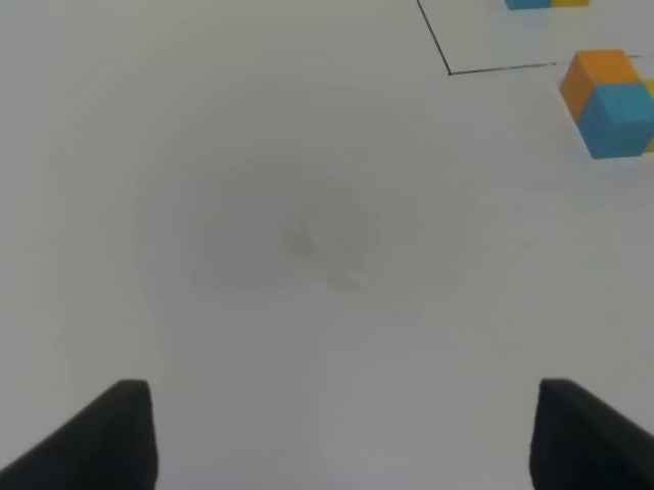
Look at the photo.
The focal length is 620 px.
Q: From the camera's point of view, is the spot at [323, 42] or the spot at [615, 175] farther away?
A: The spot at [323, 42].
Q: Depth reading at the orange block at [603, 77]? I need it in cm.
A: About 48.6 cm.
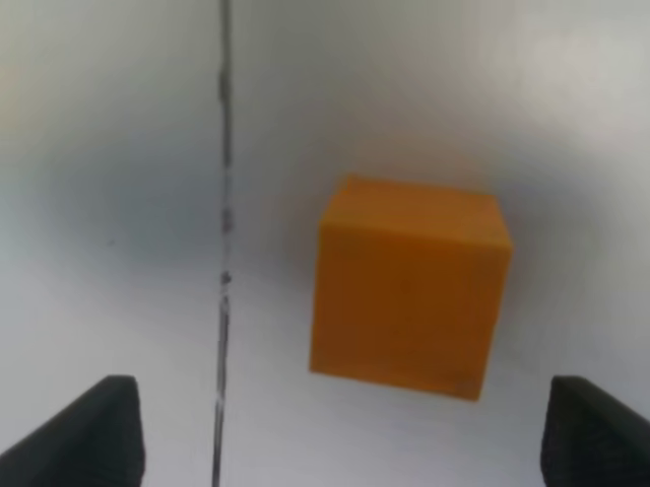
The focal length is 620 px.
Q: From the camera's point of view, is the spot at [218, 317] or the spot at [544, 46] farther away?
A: The spot at [218, 317].
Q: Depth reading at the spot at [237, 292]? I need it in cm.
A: About 21.9 cm.
